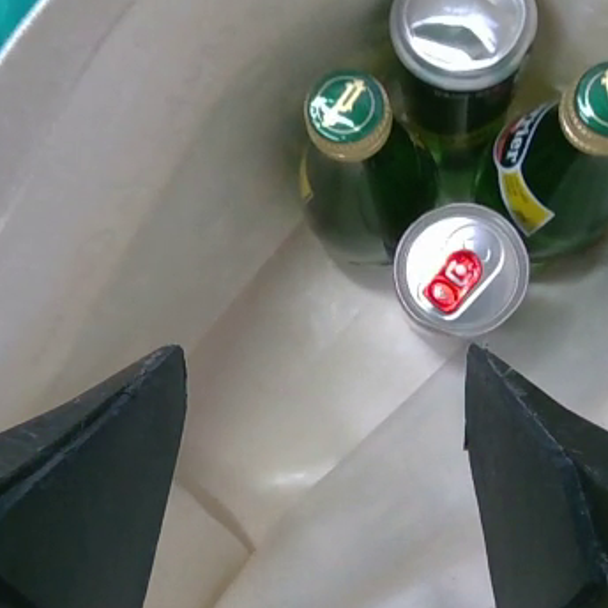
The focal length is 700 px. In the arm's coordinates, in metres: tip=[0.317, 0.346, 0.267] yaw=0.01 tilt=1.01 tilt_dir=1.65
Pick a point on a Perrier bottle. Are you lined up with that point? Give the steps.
Perrier bottle: at (554, 172)
Going straight down, the gripper lands at: (390, 366)
Offset right in the image ≈ 0.072 m
Offset up in the image ≈ 0.072 m
Image right, in the arm's axes = (cos(yaw), sin(yaw)) = (cos(0.01), sin(0.01)) = (1.000, 0.010)
Image up, in the arm's axes = (-sin(yaw), cos(yaw)) = (-0.010, 1.000)
Move = offset right · image right + offset up · image up = 0.072 · (1.000, 0.010) + 0.072 · (-0.010, 1.000) = (0.071, 0.073) m
Target = tip + move = (0.317, 0.346) + (0.071, 0.073) = (0.388, 0.419) m
Length of the move = √(0.071² + 0.073²) = 0.102 m
Lined up (within 0.02 m)? 0.102 ≥ 0.02, so no
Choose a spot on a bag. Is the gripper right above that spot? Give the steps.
Bag: at (106, 212)
Going straight down, the gripper lands at: (390, 366)
Offset right in the image ≈ -0.085 m
Offset up in the image ≈ 0.052 m
Image right, in the arm's axes = (cos(yaw), sin(yaw)) = (cos(0.01), sin(0.01)) = (1.000, 0.010)
Image up, in the arm's axes = (-sin(yaw), cos(yaw)) = (-0.010, 1.000)
Move = offset right · image right + offset up · image up = -0.085 · (1.000, 0.010) + 0.052 · (-0.010, 1.000) = (-0.086, 0.051) m
Target = tip + move = (0.317, 0.346) + (-0.086, 0.051) = (0.231, 0.397) m
Length of the move = √((-0.086)² + 0.051²) = 0.100 m
Lined up (within 0.02 m)? 0.100 ≥ 0.02, so no
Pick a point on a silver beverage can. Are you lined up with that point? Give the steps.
Silver beverage can: at (460, 257)
Going straight down, the gripper lands at: (390, 366)
Offset right in the image ≈ 0.035 m
Offset up in the image ≈ 0.042 m
Image right, in the arm's axes = (cos(yaw), sin(yaw)) = (cos(0.01), sin(0.01)) = (1.000, 0.010)
Image up, in the arm's axes = (-sin(yaw), cos(yaw)) = (-0.010, 1.000)
Move = offset right · image right + offset up · image up = 0.035 · (1.000, 0.010) + 0.042 · (-0.010, 1.000) = (0.035, 0.042) m
Target = tip + move = (0.317, 0.346) + (0.035, 0.042) = (0.352, 0.388) m
Length of the move = √(0.035² + 0.042²) = 0.055 m
Lined up (within 0.02 m)? 0.055 ≥ 0.02, so no
